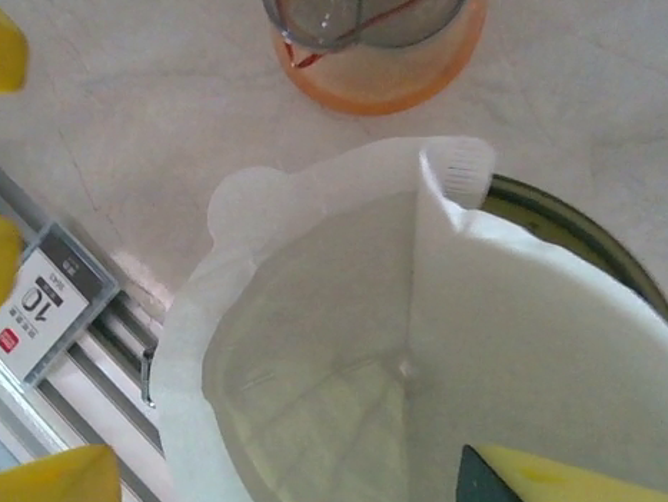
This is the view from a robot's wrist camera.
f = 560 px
Which is closer to the camera if you compare the spot at pixel (349, 488) and the spot at pixel (578, 45)?
The spot at pixel (349, 488) is in front.
How much distance lies between the spot at pixel (630, 456) and the spot at pixel (584, 429), point to point?
Best guess: 0.010 m.
What's the depth of the label card @ (45, 303) in this frame?
I'd estimate 0.303 m.
Could you check if the spot at pixel (630, 456) is closer to the camera than 0.3 m? Reply YES or NO.
YES
From the camera's viewpoint, is the spot at pixel (584, 429) closer in than the spot at pixel (529, 166)? Reply YES or NO.
YES
From where this photo was taken, how far away is the spot at pixel (106, 100)?
0.311 m from the camera.
Report the point-to-point distance between the label card @ (45, 303) and the spot at pixel (106, 100).
Close to 0.121 m.
The spot at pixel (349, 488) from the spot at pixel (529, 166), distance?
Just about 0.197 m.
